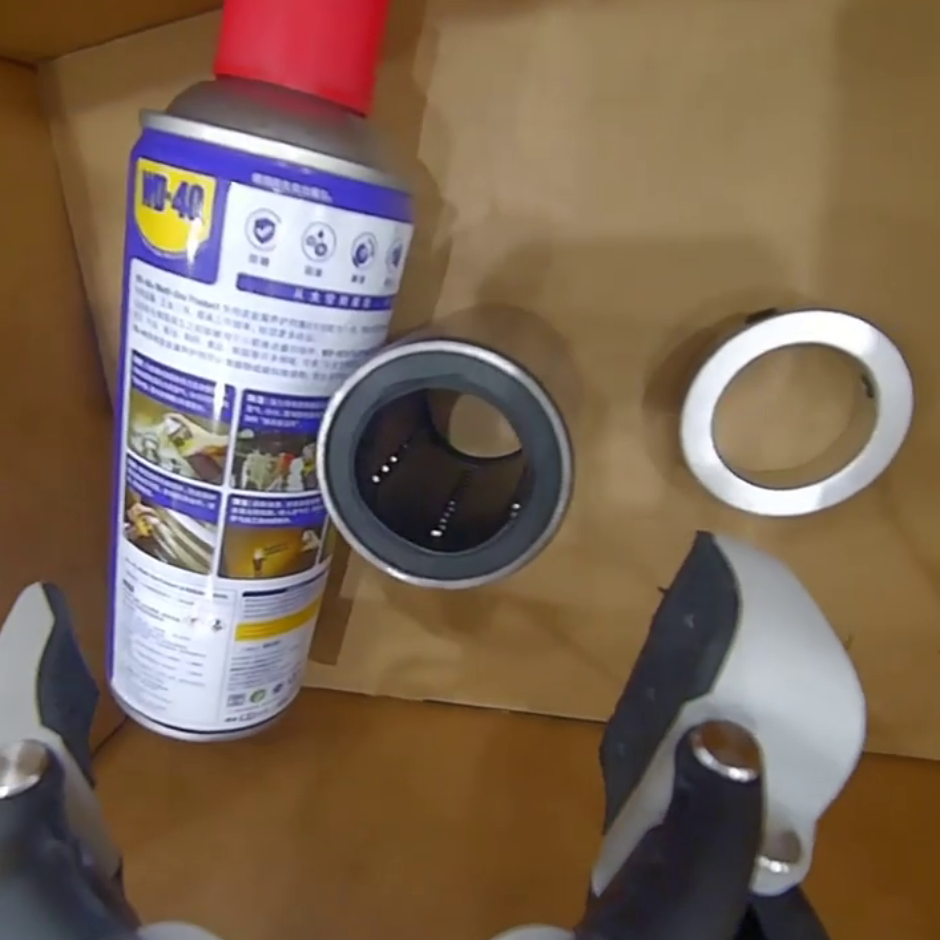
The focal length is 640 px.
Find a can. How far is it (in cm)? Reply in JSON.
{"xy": [269, 233], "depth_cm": 12.3}
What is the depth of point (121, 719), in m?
0.23
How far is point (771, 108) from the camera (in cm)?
13.6
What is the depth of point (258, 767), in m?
0.21
